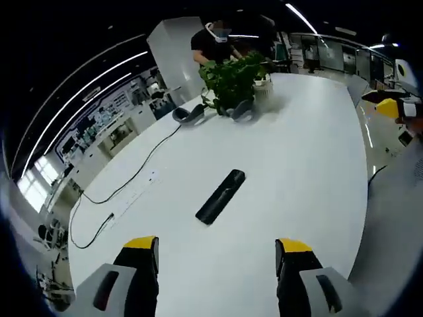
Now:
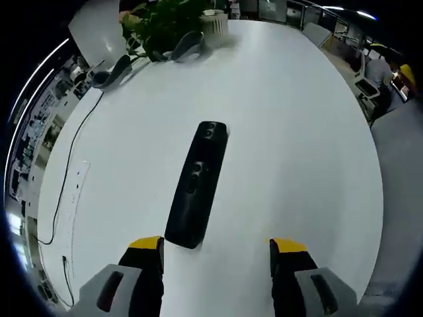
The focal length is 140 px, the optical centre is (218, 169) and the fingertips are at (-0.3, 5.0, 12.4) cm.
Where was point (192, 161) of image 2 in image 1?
[223, 187]
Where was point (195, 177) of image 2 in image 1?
[221, 194]
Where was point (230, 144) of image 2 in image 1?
[245, 183]
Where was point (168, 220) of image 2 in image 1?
[200, 209]
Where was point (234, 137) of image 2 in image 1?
[250, 180]
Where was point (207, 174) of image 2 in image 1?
[228, 195]
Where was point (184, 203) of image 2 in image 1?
[211, 204]
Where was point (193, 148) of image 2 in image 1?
[224, 182]
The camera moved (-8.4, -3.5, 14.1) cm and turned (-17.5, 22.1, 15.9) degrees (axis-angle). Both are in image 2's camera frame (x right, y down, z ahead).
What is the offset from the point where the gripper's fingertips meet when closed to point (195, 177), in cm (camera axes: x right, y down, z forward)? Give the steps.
Same point in image 1: (221, 194)
Lens distortion: small
Corrected for the turn = (221, 194) rotated by (17.5, -22.1, -15.9) degrees = (166, 157)
Shift in x = 166 - 195 = -29 px
Pixels from centre = 166 - 218 = -52 px
Depth = (focal length * move right - pixels from centre * move ahead) / shift = (140 * (-8.4) - (-52) * 14.1) / (-29) = (-1176 - (-733.2)) / (-29) = -442.8 / (-29) = 15.3 cm
Right of the camera = (x - centre x) * depth / focal length = (195 - 218) * 15.3 / 140 = -2.5 cm
Down from the camera = (y - centre y) * depth / focal length = (177 - 169) * 15.3 / 140 = 0.9 cm
From the fingertips = (right, down, depth) - fingertips = (-2.5, 0.9, 15.3) - (-0.3, 5.0, 12.4) = (-2.2, -4.1, 2.9) cm
Between the fingers? no
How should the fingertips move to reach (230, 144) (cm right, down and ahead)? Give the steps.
Same point in image 1: (245, 183)
Lens distortion: small
Corrected for the turn = (245, 183) rotated by (17.5, -22.1, -15.9) degrees = (187, 139)
Shift in x = 187 - 230 = -43 px
Pixels from centre = 187 - 218 = -31 px
Depth = (focal length * move right - pixels from centre * move ahead) / shift = (140 * (-8.4) - (-31) * 14.1) / (-43) = (-1176 - (-437.1)) / (-43) = -738.9 / (-43) = 17.2 cm
Right of the camera = (x - centre x) * depth / focal length = (230 - 218) * 17.2 / 140 = 1.5 cm
Down from the camera = (y - centre y) * depth / focal length = (144 - 169) * 17.2 / 140 = -3.1 cm
From the fingertips = (right, down, depth) - fingertips = (1.5, -3.1, 17.2) - (-0.3, 5.0, 12.4) = (1.8, -8.1, 4.8) cm
Between the fingers? no
